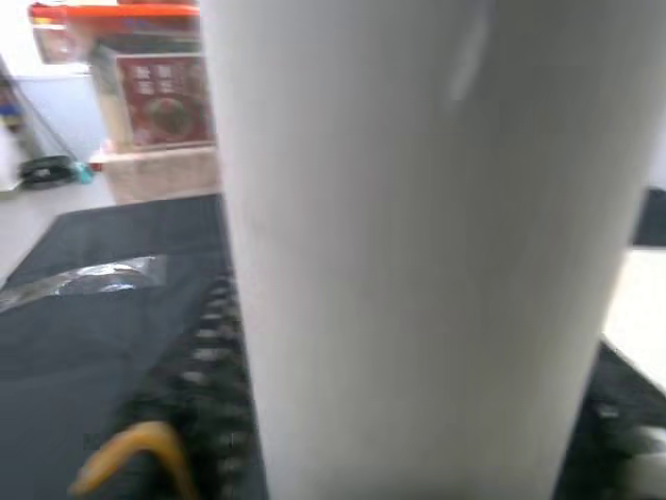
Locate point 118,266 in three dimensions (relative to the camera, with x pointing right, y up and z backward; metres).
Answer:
(-0.207, -0.021, -0.396)

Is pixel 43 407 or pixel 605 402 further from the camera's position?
pixel 43 407

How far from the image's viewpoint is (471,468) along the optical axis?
6.2cm

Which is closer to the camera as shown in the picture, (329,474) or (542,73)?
(542,73)

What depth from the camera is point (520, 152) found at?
41mm

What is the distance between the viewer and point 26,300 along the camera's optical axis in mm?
347

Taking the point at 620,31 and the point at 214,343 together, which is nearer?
the point at 620,31

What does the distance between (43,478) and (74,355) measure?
0.094 m

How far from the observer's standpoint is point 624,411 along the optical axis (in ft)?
0.201

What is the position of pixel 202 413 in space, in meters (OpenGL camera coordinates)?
(-0.021, -0.026, -0.064)

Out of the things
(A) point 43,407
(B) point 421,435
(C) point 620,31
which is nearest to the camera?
(C) point 620,31

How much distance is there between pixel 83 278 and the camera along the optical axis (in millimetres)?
376

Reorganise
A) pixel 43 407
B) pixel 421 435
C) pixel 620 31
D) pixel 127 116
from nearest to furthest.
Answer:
pixel 620 31
pixel 421 435
pixel 43 407
pixel 127 116

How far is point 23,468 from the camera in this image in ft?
0.704

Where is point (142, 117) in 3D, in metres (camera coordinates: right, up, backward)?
(-0.363, 0.237, -0.778)

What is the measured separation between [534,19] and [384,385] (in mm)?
44

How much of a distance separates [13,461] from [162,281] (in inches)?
6.81

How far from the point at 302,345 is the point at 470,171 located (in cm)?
3.1

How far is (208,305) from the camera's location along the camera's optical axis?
0.247 ft

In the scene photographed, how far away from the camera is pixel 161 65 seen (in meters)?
0.753

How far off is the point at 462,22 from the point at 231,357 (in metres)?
0.057

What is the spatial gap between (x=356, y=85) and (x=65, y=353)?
0.327 m

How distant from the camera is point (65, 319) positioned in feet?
1.062
